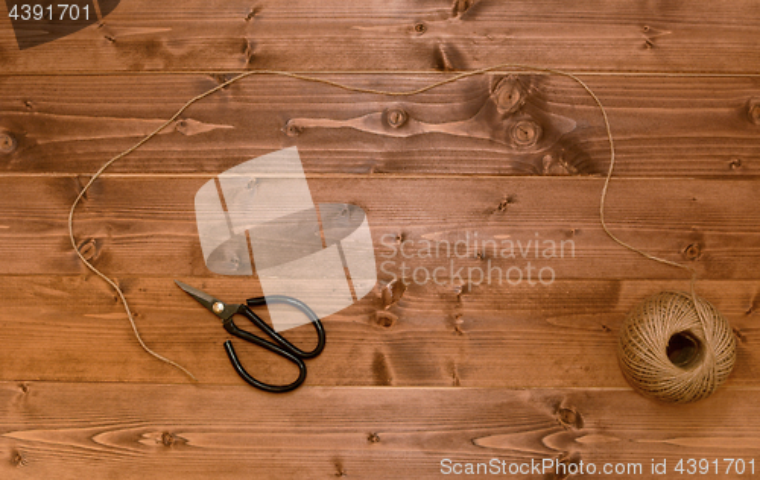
Question: camera to the scissors distance pls
Measure in centimeters. No need to be exact. Just the number.
Answer: 55

Question: How far away from the viewer does the metal scissor blade at pixel x=199, y=295 sit, in centimeters? No need to be exact. Just the number.
Answer: 55

Question: For the log: distance between point x=741, y=73 and the metal scissor blade at pixel x=199, y=295, in centimeters? No need to be exact. Just the number.
Answer: 56

Question: Is the ball of twine more than 90 centimetres from where the picture was taken?
Answer: no

Question: How far is point x=312, y=102 from where the picture was taken, in centimeters? No need to be exact. Just the number.
Answer: 59

Question: Is point x=534, y=341 out past 40 centimetres from the camera?
Answer: yes

Question: how far away is the ball of twine at pixel x=675, y=348 from the scissors at pixel x=265, y=327
Measure in centimeters. No need to be exact. Just the number.
Answer: 37

Question: Along the viewing direction, how far away is point x=516, y=277, in centimeters? No need to be exact. Just the number.
Answer: 58

